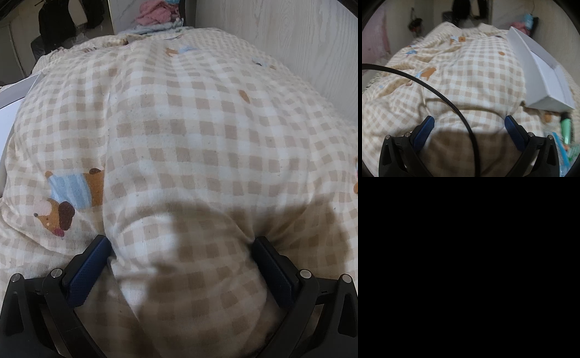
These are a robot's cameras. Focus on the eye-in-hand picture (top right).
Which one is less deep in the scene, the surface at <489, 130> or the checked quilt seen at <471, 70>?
the surface at <489, 130>
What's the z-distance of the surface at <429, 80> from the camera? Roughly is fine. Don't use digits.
one hundred twenty-two millimetres
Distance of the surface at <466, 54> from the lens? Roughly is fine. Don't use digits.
one hundred thirty-seven millimetres
